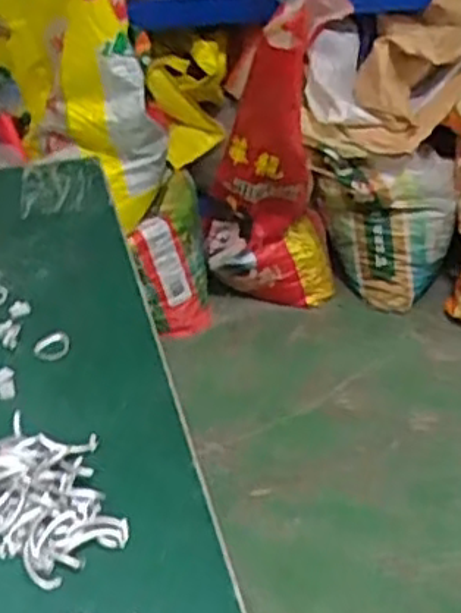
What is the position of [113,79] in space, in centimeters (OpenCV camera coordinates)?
(-19.7, -38.2, 143.1)

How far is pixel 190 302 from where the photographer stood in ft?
5.771

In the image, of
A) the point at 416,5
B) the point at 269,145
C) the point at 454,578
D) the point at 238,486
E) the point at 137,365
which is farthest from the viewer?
the point at 416,5

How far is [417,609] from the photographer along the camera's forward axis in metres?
1.212

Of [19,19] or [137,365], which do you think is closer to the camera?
[137,365]

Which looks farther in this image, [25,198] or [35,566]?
[25,198]

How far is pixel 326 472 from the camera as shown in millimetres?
1427

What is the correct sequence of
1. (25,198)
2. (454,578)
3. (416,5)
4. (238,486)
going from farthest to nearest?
1. (416,5)
2. (238,486)
3. (454,578)
4. (25,198)

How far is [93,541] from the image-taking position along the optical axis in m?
0.390

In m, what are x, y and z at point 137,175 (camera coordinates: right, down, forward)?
(-0.170, -0.239, 1.541)

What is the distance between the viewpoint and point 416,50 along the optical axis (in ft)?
5.715

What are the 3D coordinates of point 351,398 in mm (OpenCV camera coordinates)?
(226, 172, 1577)

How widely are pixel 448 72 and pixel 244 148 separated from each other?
0.506 m

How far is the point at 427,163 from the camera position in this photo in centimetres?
173.4

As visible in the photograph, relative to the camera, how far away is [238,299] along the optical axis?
5.823 feet

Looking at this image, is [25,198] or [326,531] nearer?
[25,198]

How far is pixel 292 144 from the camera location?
4.993 ft

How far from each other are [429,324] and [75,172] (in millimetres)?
1225

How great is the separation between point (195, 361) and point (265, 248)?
294 mm

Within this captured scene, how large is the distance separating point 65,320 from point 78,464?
0.408 ft

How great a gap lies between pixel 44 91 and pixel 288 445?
74.3 centimetres

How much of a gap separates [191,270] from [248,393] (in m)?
0.280

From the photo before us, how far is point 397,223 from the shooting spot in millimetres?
1772
